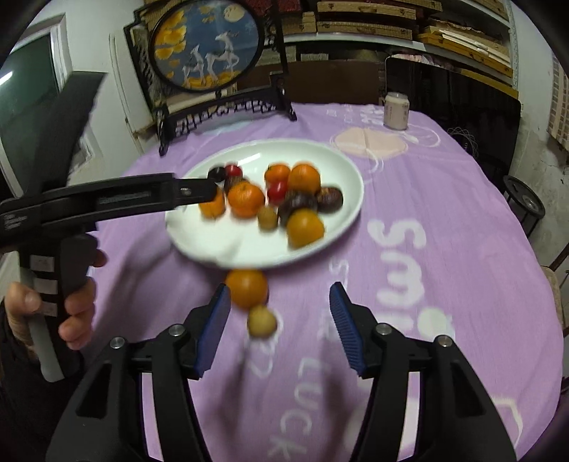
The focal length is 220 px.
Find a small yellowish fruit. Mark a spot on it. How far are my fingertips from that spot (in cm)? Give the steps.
Where the fingertips would meet: pixel (283, 292), depth ~ 12.9 cm
Small yellowish fruit: pixel (267, 218), depth ~ 23.5 cm
Ahead = object depth - fingertip depth = 23.5 - 12.9 = 10.6 cm
Right of the fingertips ~ -1.6 cm
Down from the fingertips ~ -5.2 cm
Straight-line distance = sqrt(ahead**2 + right**2 + down**2) = sqrt(10.6**2 + (-1.6)**2 + (-5.2)**2) = 11.9 cm
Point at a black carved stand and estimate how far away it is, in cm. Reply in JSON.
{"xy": [210, 53], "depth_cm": 40.3}
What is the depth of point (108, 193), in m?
0.087
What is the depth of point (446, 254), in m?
0.192
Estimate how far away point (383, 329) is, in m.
0.073
